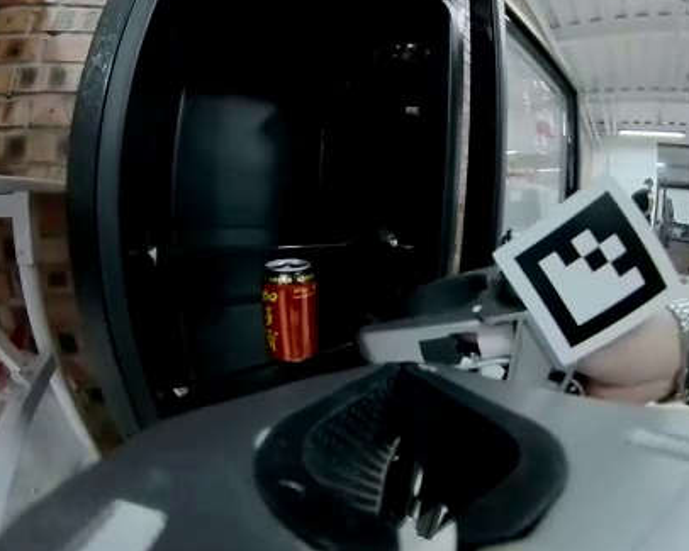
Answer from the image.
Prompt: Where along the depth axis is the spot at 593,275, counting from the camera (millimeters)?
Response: about 77mm

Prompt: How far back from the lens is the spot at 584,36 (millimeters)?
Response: about 1134mm

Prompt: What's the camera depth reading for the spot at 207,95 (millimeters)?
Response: about 370mm

